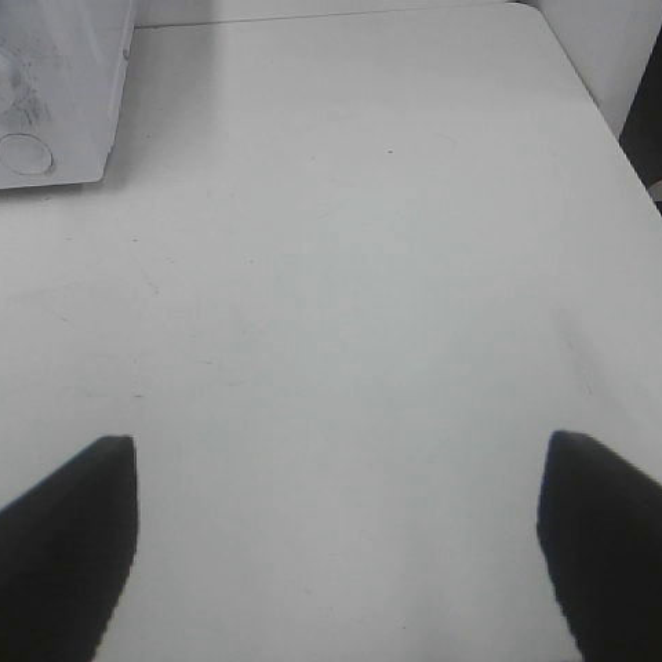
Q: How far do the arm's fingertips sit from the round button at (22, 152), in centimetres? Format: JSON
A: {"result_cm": 43.8}
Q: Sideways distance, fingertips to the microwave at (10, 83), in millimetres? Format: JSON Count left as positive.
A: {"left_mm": 192}
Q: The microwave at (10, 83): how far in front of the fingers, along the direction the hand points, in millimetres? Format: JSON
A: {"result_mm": 344}
